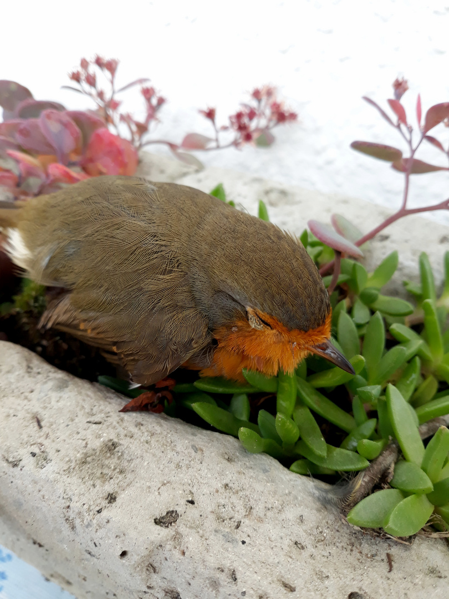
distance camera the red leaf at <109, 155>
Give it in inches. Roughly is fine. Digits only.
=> 9
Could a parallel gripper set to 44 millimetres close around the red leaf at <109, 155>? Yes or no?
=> yes
